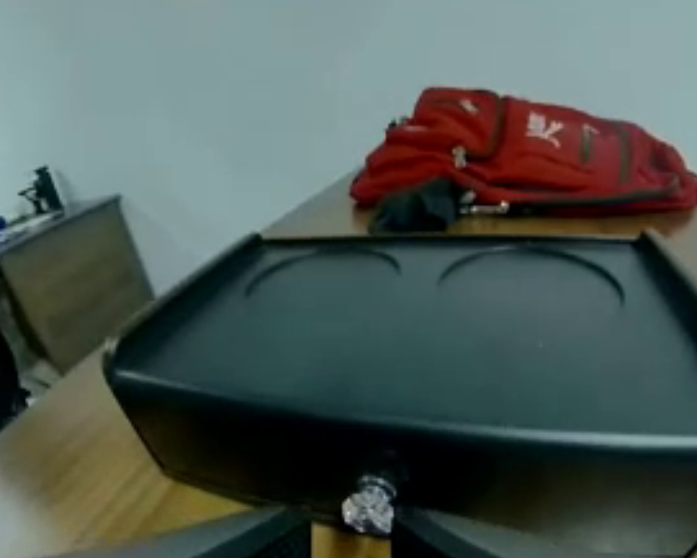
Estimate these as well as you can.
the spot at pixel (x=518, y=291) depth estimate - 0.16 metres
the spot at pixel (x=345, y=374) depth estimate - 0.13 metres
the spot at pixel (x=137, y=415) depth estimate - 0.15 metres
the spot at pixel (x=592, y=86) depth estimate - 0.66 metres
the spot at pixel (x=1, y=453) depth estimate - 0.20 metres
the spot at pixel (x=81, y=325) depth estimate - 1.13 metres
